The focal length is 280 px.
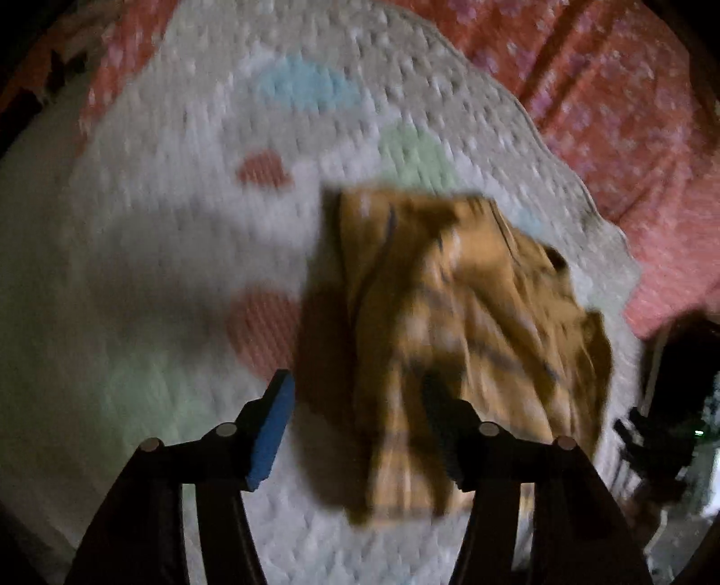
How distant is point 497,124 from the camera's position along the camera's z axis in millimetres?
222

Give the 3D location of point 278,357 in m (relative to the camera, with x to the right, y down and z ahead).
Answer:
(-0.048, 0.034, 0.159)

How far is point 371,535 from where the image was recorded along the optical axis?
140 millimetres

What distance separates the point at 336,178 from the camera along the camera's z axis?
21.5 centimetres

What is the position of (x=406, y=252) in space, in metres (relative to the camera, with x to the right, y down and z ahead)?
(0.033, -0.033, 0.184)

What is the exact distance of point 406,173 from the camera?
241 mm

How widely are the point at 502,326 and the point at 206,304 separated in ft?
0.691

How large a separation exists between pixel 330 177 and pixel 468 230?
0.124 m

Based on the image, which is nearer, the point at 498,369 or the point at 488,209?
the point at 498,369

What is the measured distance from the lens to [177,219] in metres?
0.154

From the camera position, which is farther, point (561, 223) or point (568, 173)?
point (561, 223)

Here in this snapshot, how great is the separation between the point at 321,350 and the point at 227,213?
0.377ft

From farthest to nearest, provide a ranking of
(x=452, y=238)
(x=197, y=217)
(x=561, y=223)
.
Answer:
(x=561, y=223) → (x=452, y=238) → (x=197, y=217)

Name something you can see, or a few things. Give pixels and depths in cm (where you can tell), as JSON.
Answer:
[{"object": "bumpy quilt", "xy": [149, 279], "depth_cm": 13.8}, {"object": "orange striped shirt", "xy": [455, 315]}]

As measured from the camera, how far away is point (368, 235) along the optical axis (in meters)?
0.187

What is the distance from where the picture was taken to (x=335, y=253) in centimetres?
19.9

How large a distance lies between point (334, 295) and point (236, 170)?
0.124m

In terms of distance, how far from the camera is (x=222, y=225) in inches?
6.56
